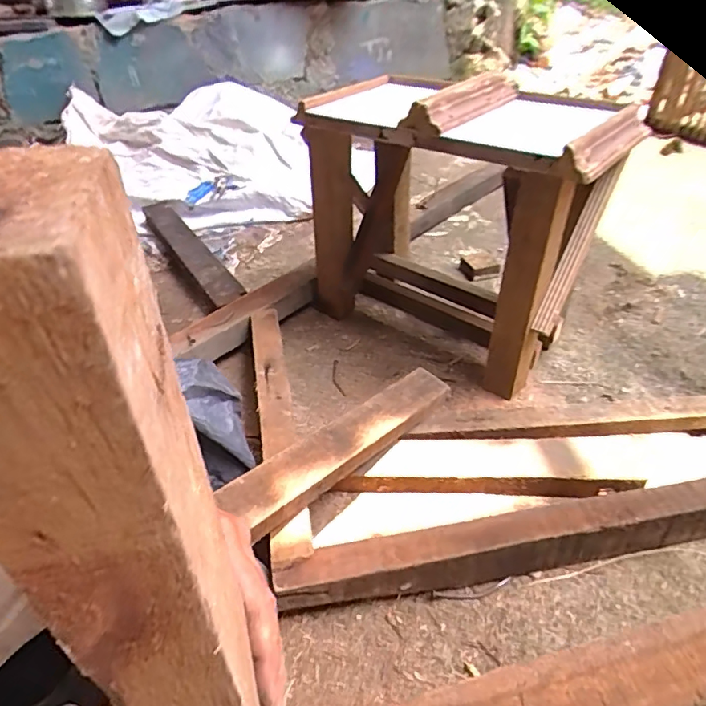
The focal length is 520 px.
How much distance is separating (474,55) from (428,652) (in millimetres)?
1565

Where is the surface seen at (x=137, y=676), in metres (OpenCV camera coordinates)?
(-0.064, 0.097, 0.156)

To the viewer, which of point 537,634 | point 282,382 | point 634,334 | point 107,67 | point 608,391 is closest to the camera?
point 537,634

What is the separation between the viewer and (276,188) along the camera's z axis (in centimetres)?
115.5

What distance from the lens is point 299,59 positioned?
1392 mm

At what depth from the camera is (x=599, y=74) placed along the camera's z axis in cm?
188.0

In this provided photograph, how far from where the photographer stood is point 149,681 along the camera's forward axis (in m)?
0.160

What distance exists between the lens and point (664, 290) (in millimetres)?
862

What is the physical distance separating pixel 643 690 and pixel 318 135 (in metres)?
0.635

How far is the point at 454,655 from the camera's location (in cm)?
43.3

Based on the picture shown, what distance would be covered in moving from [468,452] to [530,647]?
0.647 ft

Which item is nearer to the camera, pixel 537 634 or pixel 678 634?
pixel 678 634

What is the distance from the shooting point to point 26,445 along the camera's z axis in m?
0.099

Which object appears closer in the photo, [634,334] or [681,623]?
[681,623]

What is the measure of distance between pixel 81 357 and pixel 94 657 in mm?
102

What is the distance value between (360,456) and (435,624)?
0.161m

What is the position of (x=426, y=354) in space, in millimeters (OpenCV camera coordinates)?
(105, 2, 745)

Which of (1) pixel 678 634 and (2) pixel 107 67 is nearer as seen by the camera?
(1) pixel 678 634

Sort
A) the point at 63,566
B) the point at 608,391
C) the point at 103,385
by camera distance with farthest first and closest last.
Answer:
the point at 608,391 → the point at 63,566 → the point at 103,385

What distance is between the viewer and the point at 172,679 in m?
0.162

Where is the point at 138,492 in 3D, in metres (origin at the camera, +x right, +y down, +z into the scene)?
(-0.047, 0.030, 0.113)

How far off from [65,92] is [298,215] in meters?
0.777

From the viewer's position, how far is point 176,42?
1333mm
